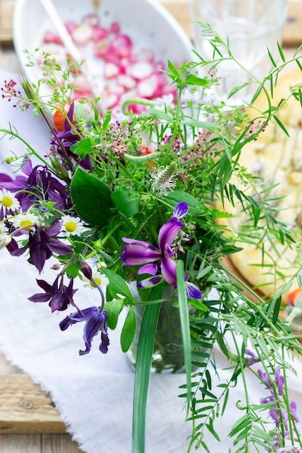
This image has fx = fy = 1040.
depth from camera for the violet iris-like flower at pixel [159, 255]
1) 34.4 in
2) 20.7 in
1) 34.4 in
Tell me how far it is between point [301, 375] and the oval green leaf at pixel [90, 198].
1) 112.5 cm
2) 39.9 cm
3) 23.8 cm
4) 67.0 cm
2) 39.9 cm
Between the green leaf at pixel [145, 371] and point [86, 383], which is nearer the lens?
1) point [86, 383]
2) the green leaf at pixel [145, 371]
2) the green leaf at pixel [145, 371]
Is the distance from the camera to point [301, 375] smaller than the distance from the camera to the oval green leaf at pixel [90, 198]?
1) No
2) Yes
1) No
